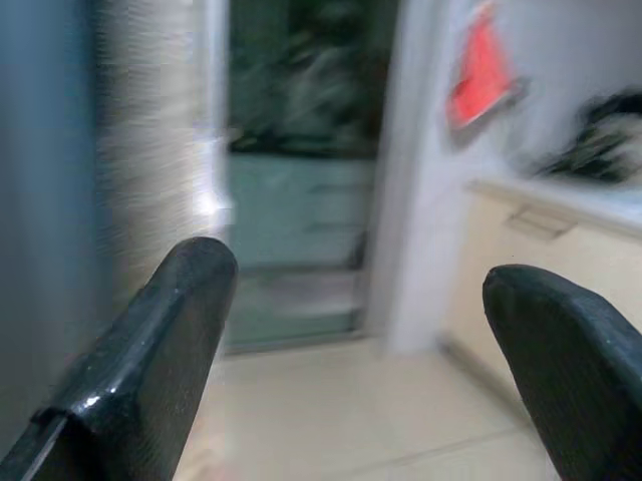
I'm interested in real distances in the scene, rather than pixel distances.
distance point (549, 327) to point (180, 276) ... 7.0 cm.
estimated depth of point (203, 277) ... 8.1 cm.
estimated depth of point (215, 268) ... 8.8 cm.
